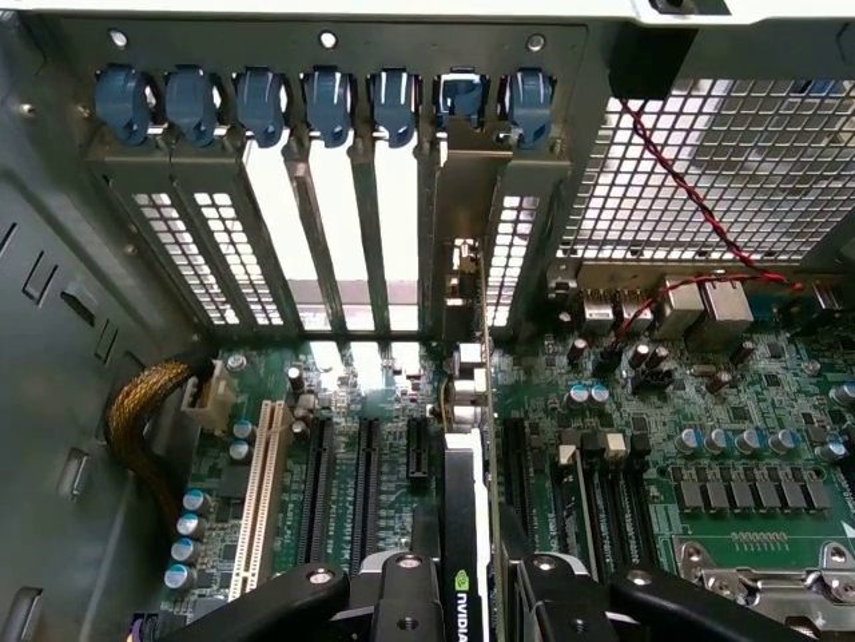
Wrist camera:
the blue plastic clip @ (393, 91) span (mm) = 21
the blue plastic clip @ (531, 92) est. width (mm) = 12
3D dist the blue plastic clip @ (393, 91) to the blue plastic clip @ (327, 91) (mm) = 19
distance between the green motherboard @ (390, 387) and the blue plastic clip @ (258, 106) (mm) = 132
